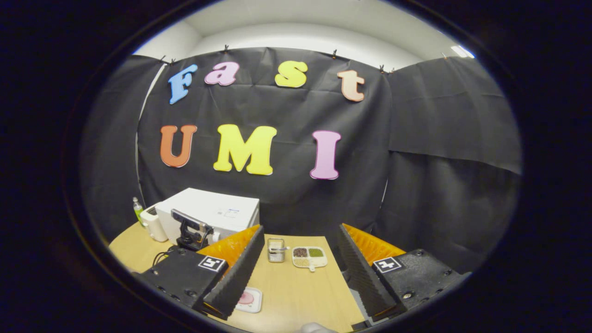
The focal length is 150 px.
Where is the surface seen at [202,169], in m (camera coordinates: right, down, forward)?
(-0.569, -0.007, 0.754)

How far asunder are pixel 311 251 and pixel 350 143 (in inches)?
27.24

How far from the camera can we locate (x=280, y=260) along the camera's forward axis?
1.717ft

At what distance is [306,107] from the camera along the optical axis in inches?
31.17

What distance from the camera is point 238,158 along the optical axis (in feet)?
2.63

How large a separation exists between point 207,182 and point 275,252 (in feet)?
1.95

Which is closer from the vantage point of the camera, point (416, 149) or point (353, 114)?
point (416, 149)

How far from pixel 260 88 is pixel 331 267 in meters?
1.14

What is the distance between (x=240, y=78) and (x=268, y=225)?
107.5 centimetres

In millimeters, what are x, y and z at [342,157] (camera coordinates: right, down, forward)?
(259, -82, 818)

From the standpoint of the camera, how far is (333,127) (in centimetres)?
80.3

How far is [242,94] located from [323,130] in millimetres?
551

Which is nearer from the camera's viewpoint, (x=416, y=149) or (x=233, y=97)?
(x=416, y=149)

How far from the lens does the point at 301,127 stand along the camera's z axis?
0.81 metres

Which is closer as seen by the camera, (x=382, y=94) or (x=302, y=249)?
(x=302, y=249)

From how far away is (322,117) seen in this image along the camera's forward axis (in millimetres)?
801

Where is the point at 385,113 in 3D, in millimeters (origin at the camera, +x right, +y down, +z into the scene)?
(587, -428, 785)

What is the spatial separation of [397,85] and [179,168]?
156.1 centimetres

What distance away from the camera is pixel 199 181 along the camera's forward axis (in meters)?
0.75

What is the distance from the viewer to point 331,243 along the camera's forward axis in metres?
0.88

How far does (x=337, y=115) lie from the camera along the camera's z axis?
80.3cm
